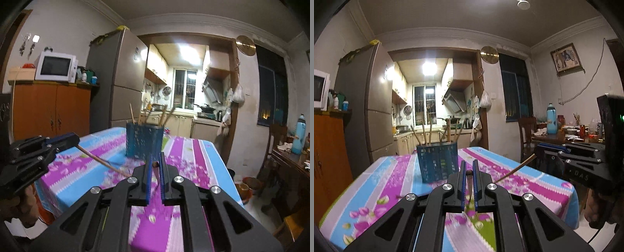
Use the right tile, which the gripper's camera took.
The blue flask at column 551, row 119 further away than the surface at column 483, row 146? no
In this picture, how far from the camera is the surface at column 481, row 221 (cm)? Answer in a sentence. Seen from the camera, the surface at column 481, row 221 lies at a depth of 20.4 centimetres.
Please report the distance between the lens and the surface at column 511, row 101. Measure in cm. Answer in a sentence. The z-distance from the camera to the surface at column 511, row 101 is 198.8 centimetres.
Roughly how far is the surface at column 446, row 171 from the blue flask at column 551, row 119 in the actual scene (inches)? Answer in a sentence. The direct distance between the surface at column 446, row 171 and the blue flask at column 551, row 119 works out to 50.0 inches.
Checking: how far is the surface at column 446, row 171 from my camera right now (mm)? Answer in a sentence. The distance from the camera to the surface at column 446, row 171 is 409 millimetres.
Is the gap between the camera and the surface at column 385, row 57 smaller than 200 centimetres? yes
